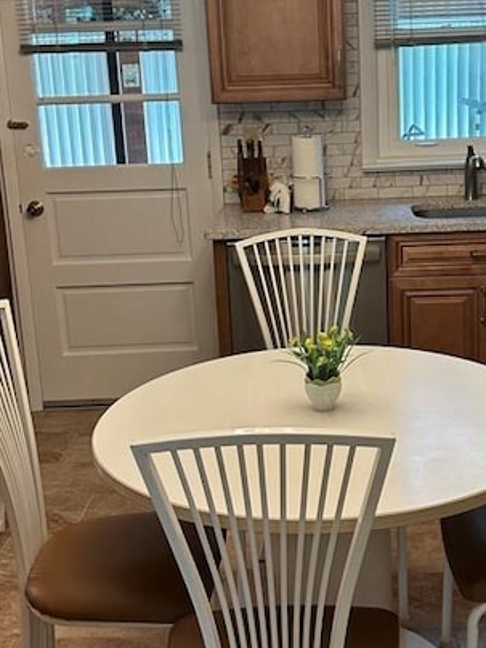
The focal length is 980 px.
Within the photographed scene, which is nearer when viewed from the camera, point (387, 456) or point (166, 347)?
point (387, 456)

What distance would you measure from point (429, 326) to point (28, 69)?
2.05 metres

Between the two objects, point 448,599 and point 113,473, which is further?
point 448,599

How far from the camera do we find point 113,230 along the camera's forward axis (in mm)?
4443

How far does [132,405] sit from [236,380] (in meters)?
0.28

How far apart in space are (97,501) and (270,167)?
1590mm

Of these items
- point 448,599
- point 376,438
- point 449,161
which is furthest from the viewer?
point 449,161

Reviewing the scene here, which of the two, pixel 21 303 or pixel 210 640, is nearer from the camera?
pixel 210 640

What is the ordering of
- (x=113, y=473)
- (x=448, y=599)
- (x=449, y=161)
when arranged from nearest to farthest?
(x=113, y=473) < (x=448, y=599) < (x=449, y=161)

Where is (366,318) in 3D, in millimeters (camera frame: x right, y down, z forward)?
(486, -23, 3819)

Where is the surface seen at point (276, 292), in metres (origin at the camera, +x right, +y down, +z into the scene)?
(0.11, -0.10, 3.20)

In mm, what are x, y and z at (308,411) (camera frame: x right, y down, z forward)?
(157, 205, 2317)

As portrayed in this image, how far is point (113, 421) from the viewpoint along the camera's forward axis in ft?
7.62

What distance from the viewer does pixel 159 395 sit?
8.15ft

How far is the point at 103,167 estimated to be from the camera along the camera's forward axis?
438 cm

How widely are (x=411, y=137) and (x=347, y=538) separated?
246 centimetres

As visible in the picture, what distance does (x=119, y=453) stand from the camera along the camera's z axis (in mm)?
2131

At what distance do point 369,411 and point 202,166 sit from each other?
2276 mm

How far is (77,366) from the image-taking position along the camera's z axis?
461cm

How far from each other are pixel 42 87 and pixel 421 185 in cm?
171

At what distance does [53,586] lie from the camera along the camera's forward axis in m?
2.25

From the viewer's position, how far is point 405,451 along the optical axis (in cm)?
205

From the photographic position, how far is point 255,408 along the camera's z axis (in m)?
2.36
